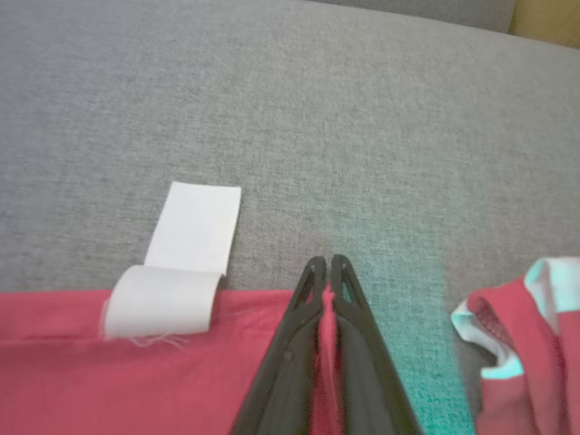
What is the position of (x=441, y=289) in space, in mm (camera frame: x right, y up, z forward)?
(54, -26, 100)

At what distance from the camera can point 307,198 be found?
115 mm

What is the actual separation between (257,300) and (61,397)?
2.29 inches

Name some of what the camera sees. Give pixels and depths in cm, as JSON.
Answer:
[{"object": "small white label", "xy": [190, 253], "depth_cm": 10.2}]

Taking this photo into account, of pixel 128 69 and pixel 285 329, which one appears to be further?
pixel 128 69

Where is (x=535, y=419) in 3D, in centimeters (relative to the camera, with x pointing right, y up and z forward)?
(6.7, -5.5, 6.9)

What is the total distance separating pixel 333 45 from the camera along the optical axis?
0.160 m

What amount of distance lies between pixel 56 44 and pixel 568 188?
248mm

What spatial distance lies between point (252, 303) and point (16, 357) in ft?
0.216

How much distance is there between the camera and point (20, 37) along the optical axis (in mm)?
156

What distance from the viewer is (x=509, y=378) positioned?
0.234ft

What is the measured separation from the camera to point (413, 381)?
8.8cm

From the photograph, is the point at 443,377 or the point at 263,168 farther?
the point at 263,168

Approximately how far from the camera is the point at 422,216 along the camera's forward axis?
113 millimetres

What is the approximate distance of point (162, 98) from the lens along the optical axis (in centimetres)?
13.6

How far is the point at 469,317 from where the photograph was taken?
90mm

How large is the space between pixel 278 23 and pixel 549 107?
6.03 inches
